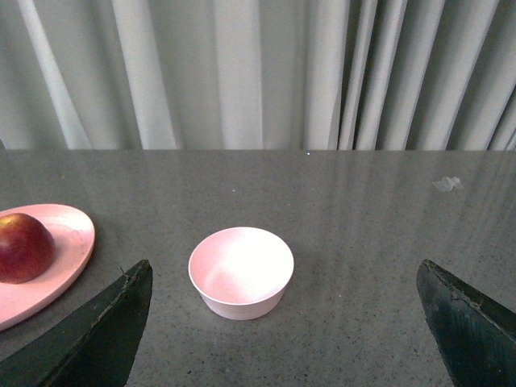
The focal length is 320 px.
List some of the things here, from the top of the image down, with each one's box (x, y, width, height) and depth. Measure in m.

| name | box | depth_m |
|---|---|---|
| white curtain | [0, 0, 516, 150] | 0.643 |
| pink plate | [0, 204, 95, 127] | 0.475 |
| red apple | [0, 213, 56, 71] | 0.380 |
| pink bowl | [189, 227, 105, 93] | 0.414 |

